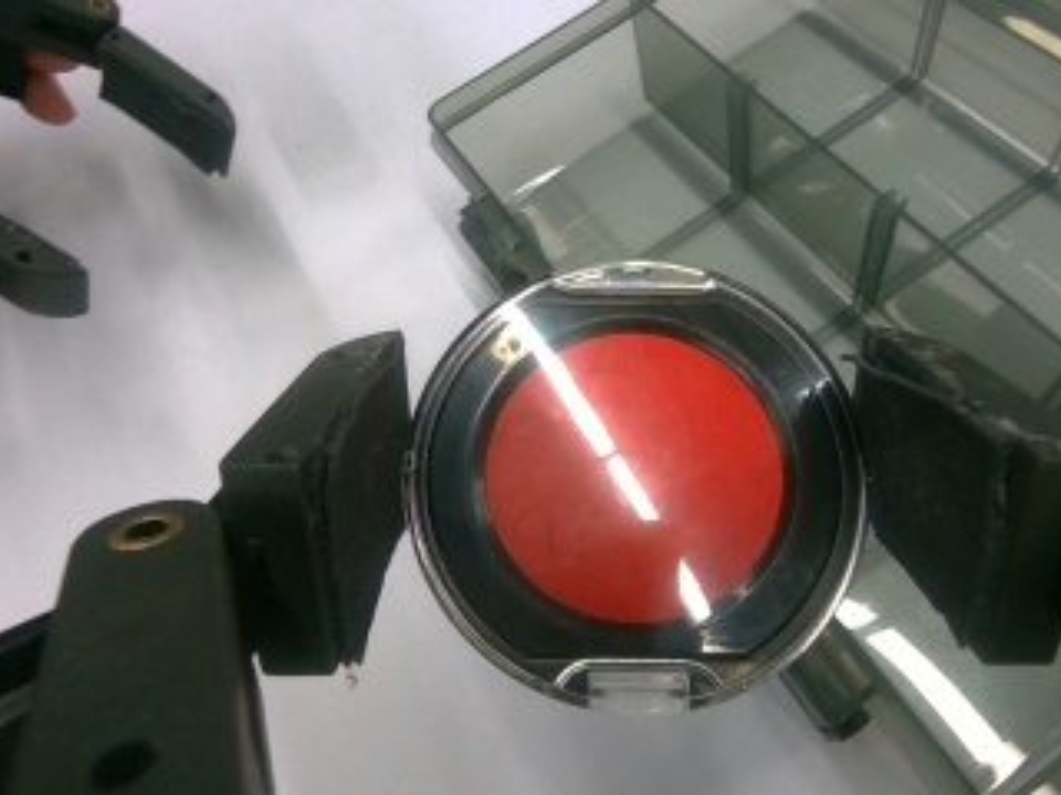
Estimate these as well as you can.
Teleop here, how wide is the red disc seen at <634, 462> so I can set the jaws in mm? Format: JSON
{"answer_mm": 37}
